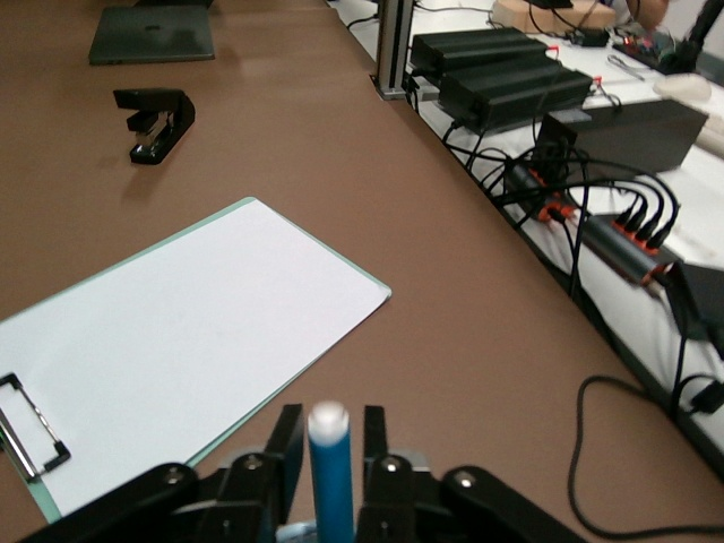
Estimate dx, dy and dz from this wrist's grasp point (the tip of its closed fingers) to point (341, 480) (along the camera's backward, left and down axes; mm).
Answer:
(12, -3, 12)

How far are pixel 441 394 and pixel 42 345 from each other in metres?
0.332

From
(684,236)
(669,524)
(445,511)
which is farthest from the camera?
(684,236)

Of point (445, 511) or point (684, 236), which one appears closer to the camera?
point (445, 511)

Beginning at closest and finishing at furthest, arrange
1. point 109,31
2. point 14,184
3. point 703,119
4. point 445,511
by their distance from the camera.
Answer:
point 445,511
point 14,184
point 703,119
point 109,31

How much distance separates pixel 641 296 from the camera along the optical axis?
0.465 meters

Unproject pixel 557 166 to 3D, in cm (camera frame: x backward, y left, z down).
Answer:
(-55.0, -24.3, -13.5)

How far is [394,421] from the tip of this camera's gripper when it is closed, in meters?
0.185

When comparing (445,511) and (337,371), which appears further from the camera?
(337,371)

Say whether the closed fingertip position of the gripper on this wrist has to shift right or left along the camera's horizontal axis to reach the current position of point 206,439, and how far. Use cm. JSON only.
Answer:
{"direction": "left", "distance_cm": 10.3}

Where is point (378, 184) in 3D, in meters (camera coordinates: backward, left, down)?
(-0.563, -0.018, -0.113)

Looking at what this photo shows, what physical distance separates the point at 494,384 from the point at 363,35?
2.904ft

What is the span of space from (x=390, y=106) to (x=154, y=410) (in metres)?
0.587

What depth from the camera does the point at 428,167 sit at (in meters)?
0.600

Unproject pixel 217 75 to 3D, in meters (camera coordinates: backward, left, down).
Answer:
(-0.768, 0.260, -0.350)

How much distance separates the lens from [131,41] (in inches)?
33.03

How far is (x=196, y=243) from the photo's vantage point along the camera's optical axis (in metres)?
0.459

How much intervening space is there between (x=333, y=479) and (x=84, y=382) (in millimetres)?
279

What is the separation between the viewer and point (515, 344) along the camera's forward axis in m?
0.396

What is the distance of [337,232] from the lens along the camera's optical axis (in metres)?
0.491

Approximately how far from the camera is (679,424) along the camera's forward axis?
0.359 metres

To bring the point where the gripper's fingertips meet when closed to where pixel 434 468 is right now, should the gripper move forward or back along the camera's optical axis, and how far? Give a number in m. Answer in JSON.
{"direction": "forward", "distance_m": 0.149}

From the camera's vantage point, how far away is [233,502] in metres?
0.097

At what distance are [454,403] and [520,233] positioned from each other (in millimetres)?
264

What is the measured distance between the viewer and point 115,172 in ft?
1.780

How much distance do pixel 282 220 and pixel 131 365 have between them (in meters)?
0.220

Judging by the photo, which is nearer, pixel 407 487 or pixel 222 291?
pixel 407 487
